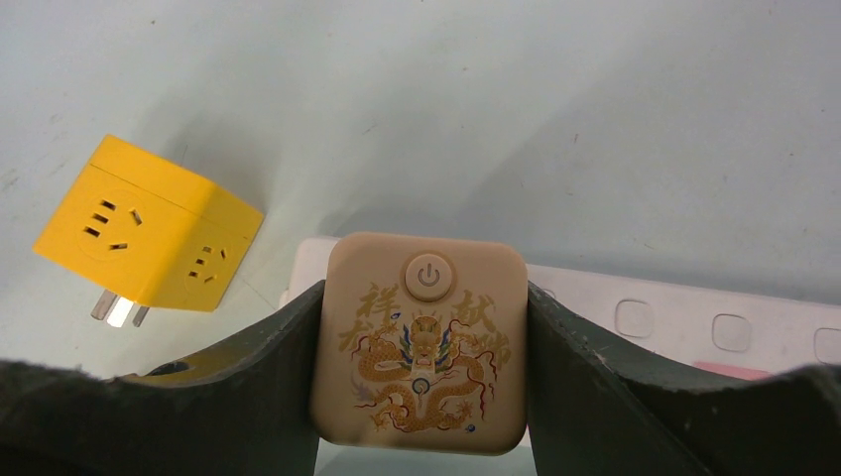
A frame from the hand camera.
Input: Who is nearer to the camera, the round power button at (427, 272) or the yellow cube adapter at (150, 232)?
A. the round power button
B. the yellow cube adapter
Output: A.
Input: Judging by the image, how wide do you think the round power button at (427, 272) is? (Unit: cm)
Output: 1.2 cm
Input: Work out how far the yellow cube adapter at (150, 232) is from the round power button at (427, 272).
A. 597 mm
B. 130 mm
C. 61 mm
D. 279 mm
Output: B.
